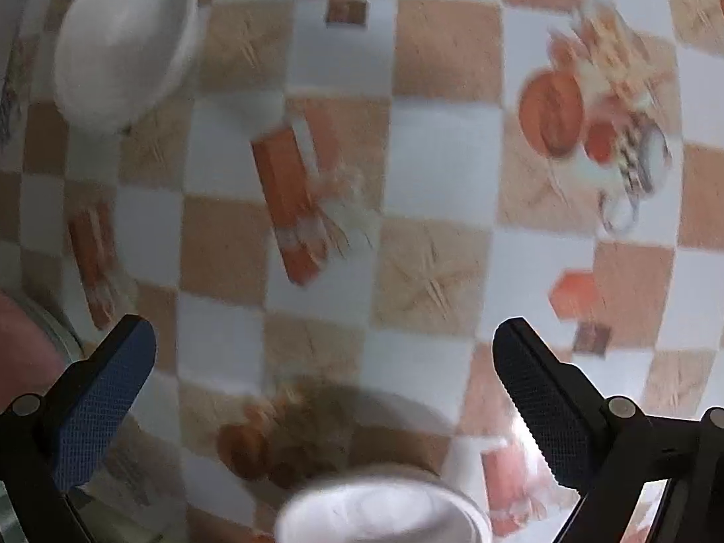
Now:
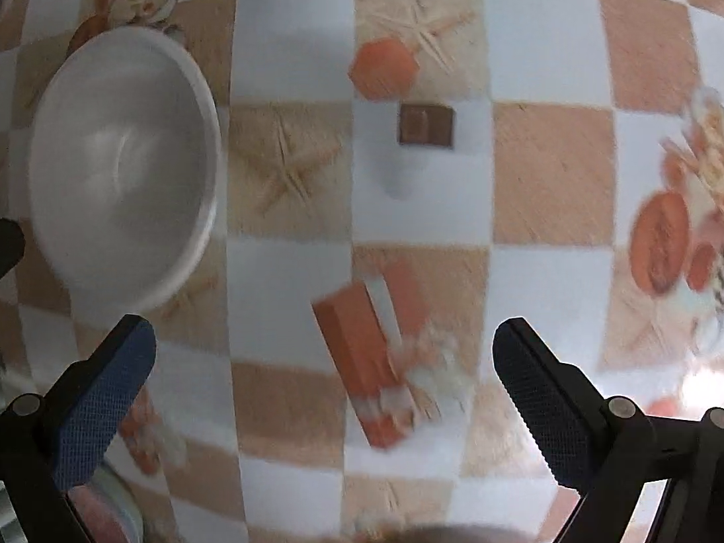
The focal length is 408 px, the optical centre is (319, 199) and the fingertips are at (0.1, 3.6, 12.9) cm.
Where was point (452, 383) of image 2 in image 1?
[359, 216]
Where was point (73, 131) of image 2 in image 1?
[96, 18]
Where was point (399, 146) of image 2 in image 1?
[326, 26]
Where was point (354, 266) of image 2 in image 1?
[285, 111]
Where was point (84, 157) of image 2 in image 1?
[100, 36]
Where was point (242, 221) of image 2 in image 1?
[208, 81]
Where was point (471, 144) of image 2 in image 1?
[379, 25]
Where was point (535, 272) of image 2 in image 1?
[431, 121]
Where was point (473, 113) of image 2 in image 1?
[382, 5]
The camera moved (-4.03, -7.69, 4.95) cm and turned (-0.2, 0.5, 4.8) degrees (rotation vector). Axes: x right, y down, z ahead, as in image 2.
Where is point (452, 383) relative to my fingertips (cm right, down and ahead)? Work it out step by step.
Same point in image 1: (359, 216)
Lens distortion: too large to triangulate
Depth ≈ 16.4 cm
Right of the camera ≈ 6.0 cm
Down from the camera ≈ 8.3 cm
From the fingertips = (right, down, depth) − fingertips = (6.0, 8.3, 16.4) − (0.1, 3.6, 12.9) = (5.9, 4.7, 3.5) cm
Between the fingers? no
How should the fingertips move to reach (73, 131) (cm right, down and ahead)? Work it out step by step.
Same point in image 1: (96, 18)
Lens distortion: too large to triangulate
Depth ≈ 18.4 cm
Right of the camera ≈ -12.9 cm
Down from the camera ≈ -3.6 cm
From the fingertips = (right, down, depth) − fingertips = (-12.9, -3.6, 18.4) − (0.1, 3.6, 12.9) = (-13.0, -7.2, 5.5) cm
Between the fingers? no
